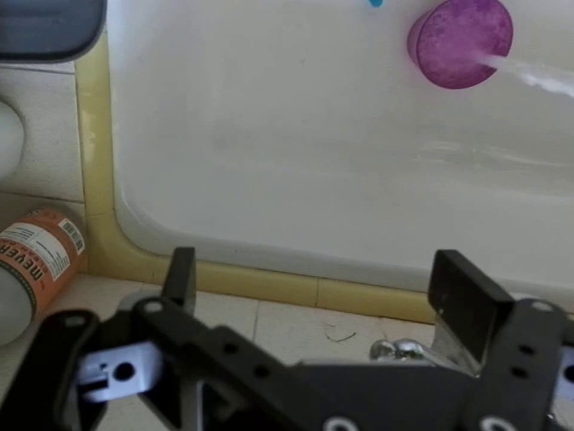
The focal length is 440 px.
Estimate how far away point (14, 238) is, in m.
0.326
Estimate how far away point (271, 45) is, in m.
0.468
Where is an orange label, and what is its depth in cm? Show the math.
Position in the image: (37, 247)
Edge pixels: (4, 229), (69, 282)
Size in pixels = √((69 - 4)² + (282 - 229)²) = 84 px
Physical size ≈ 6.4 cm
Depth = focal length × physical size / size in pixels = 440 × 6.4 / 84 = 33.5 cm
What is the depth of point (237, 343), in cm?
9.3
